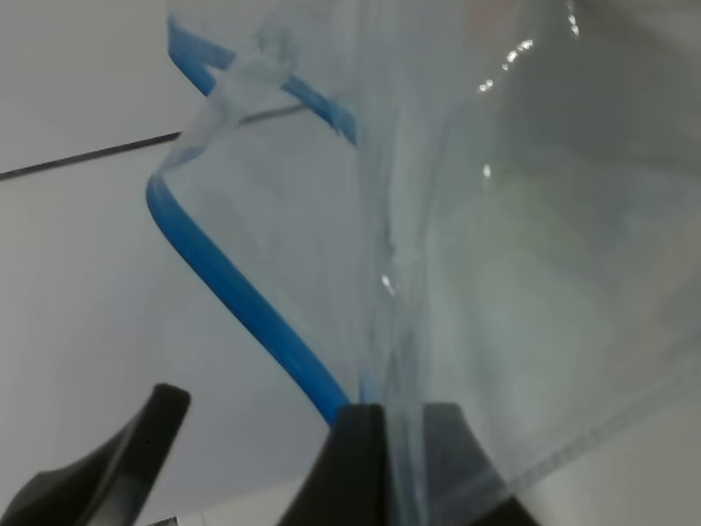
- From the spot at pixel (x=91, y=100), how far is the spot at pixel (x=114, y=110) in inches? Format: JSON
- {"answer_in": 0.5}
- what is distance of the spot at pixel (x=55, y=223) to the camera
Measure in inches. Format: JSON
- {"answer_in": 16.8}
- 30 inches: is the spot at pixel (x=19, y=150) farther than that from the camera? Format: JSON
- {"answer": false}
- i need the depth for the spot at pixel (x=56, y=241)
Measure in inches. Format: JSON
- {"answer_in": 16.8}
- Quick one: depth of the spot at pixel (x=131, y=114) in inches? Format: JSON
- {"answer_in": 16.7}
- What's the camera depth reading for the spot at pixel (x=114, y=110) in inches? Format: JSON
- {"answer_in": 16.7}
